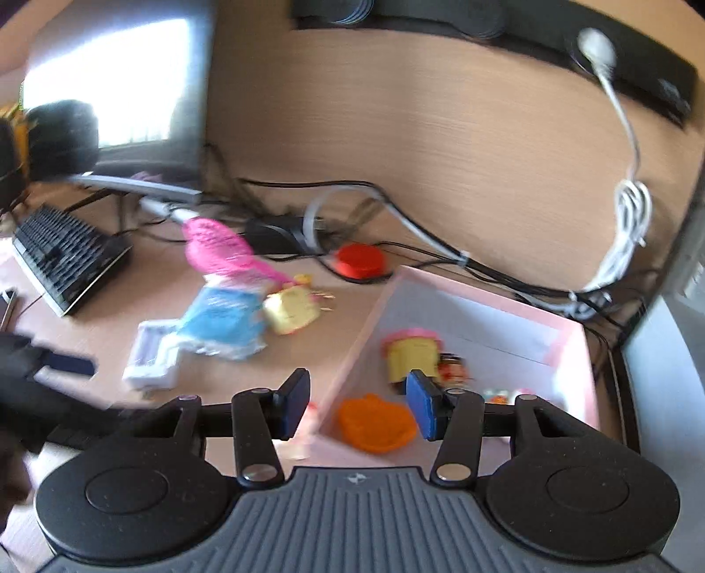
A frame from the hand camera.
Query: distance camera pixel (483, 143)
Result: about 31.8 centimeters
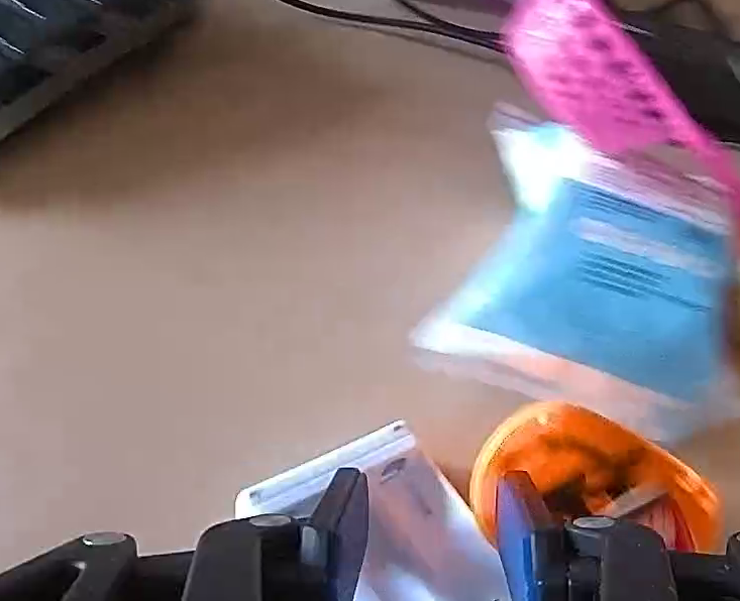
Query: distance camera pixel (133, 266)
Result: about 23.2 centimeters
